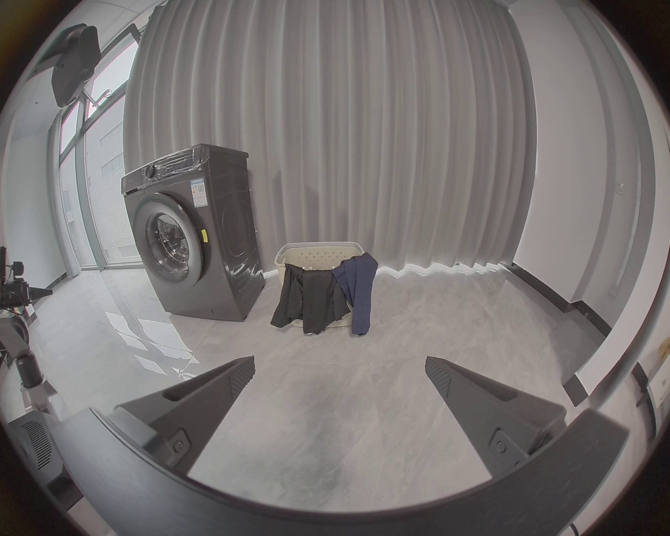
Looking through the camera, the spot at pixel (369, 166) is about 1.071 m away.
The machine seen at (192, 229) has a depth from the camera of 0.620 m.
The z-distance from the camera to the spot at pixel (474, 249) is 1.311 m.
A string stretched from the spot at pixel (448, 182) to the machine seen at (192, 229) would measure 1.527 m.
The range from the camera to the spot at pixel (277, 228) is 1.260 m.
